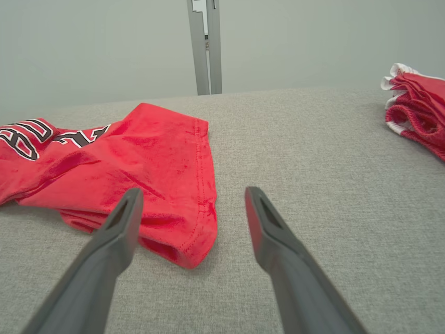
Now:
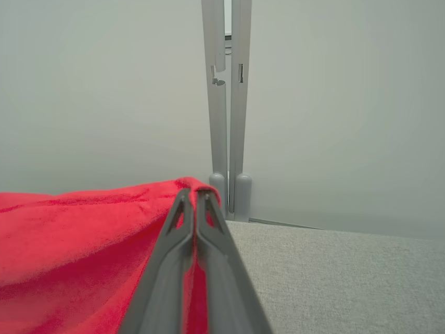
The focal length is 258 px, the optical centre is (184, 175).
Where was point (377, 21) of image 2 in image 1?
out of view
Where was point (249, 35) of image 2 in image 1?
out of view
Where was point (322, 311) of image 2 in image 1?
[297, 99]
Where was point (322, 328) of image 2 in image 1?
[298, 103]
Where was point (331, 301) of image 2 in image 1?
[303, 96]
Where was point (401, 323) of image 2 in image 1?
[352, 97]
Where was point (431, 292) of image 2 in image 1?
[373, 87]
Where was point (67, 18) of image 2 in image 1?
out of view
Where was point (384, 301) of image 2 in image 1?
[340, 93]
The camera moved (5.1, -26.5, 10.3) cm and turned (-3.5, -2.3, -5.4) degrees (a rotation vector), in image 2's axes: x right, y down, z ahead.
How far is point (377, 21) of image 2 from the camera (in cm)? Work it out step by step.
In image 1: out of view, so can't triangulate
Depth: about 38.7 cm
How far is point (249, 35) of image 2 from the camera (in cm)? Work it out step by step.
In image 1: out of view, so can't triangulate
Depth: about 44.2 cm
